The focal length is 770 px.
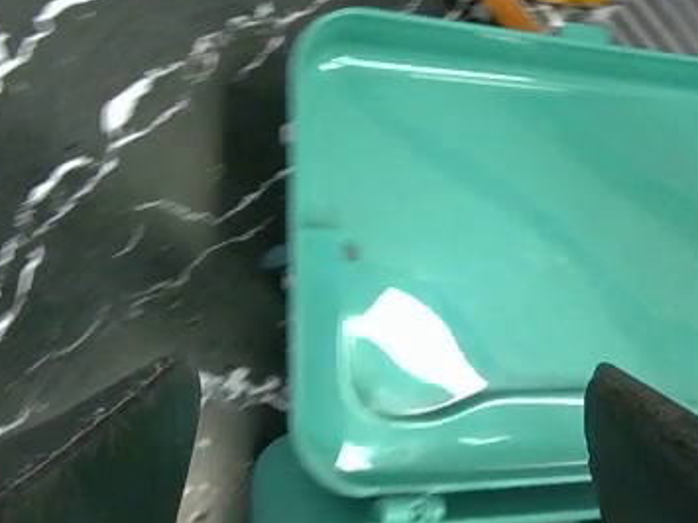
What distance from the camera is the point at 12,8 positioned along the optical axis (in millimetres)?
309

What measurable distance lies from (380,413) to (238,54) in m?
0.167

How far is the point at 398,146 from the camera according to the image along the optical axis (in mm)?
278

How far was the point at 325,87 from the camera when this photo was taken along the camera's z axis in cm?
27.1

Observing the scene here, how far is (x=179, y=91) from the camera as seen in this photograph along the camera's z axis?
32.7 centimetres

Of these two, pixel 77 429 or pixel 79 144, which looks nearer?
pixel 77 429

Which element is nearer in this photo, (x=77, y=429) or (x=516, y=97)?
(x=77, y=429)

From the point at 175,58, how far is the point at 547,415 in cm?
20.6

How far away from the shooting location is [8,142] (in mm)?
313

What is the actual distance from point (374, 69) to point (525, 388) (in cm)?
12.7

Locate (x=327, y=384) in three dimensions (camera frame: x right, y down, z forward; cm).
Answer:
(-0.7, 3.9, 24.7)

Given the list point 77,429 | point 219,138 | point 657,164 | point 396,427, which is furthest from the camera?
point 219,138

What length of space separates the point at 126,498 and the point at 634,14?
0.352 metres

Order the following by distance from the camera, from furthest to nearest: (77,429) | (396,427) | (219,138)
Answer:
(219,138), (396,427), (77,429)

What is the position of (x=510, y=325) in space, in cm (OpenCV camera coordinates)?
(6.0, 2.4, 28.2)

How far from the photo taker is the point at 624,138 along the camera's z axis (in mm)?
299

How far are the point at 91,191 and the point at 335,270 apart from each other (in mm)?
124

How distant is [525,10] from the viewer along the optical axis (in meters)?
0.360

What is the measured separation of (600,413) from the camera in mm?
133

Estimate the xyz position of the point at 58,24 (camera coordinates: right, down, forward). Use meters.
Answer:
(-0.115, -0.094, 0.313)

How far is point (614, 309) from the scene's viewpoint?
0.292 m

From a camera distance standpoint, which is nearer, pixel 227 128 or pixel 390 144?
pixel 390 144

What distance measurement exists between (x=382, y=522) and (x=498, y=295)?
0.315 ft
